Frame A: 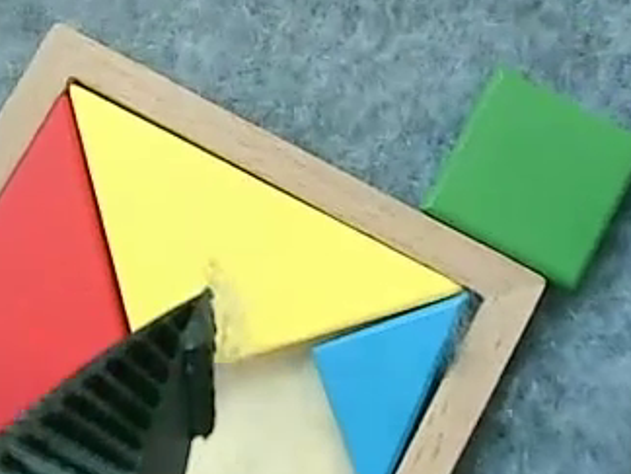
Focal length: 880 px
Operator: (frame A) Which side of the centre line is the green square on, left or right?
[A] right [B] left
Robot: A
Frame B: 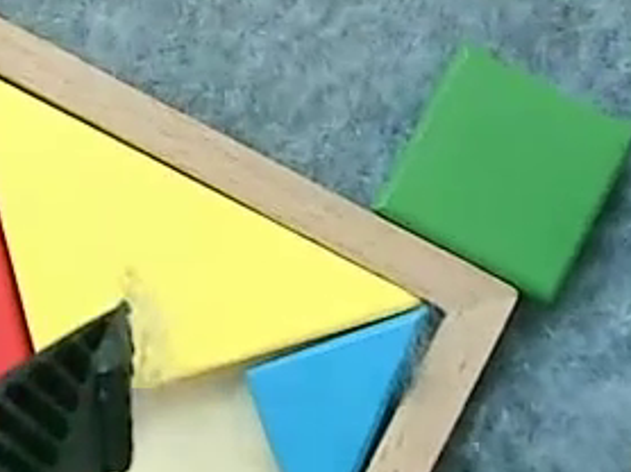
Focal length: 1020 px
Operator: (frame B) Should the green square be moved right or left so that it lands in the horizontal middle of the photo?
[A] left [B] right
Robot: A
